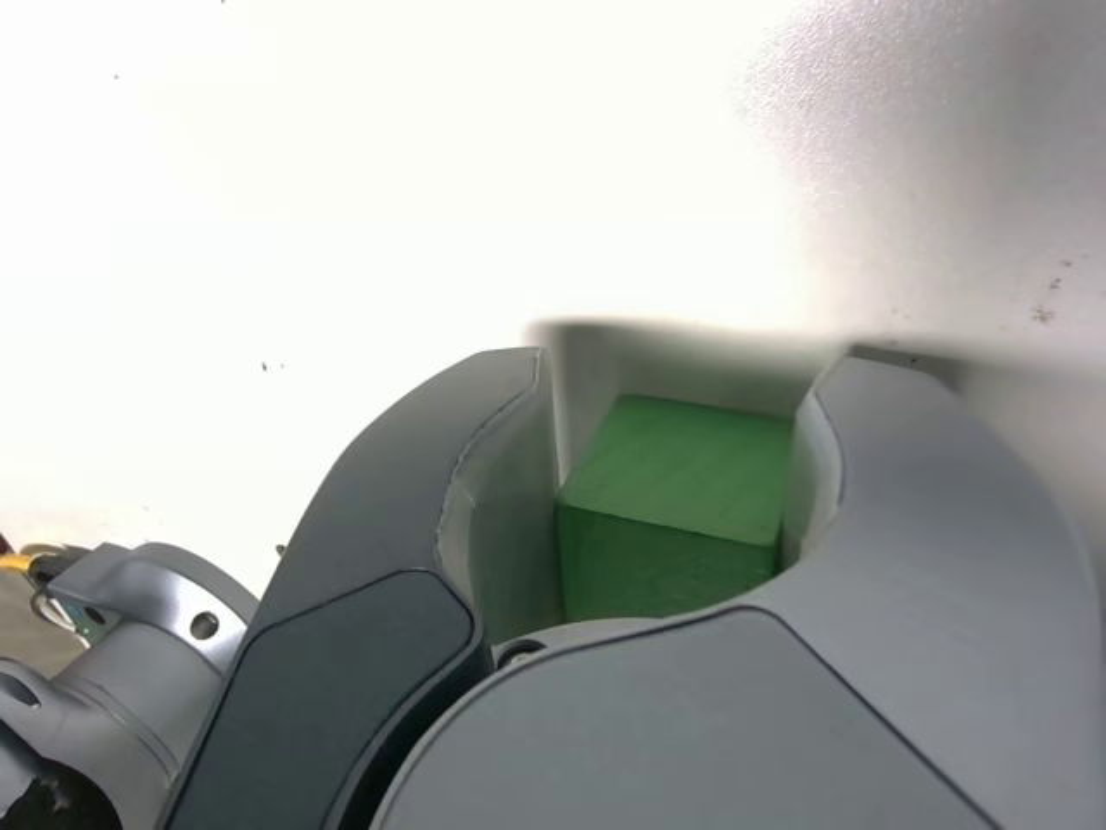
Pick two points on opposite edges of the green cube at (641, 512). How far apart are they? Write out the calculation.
Physical size ≈ 3.8 cm
Edge pixels: (558, 503), (779, 528)
Size in pixels = sqrt((779 - 558)^2 + (528 - 503)^2) = 222 px
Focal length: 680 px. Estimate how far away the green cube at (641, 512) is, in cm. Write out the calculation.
Depth = focal length * physical size / size in pixels = 680 * 3.8 / 222 = 11.6 cm
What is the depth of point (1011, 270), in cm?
11.0
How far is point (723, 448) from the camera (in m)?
0.131
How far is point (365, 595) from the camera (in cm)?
7.3
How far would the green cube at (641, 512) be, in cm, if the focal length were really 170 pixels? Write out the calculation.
Depth = focal length * physical size / size in pixels = 170 * 3.8 / 222 = 2.9 cm
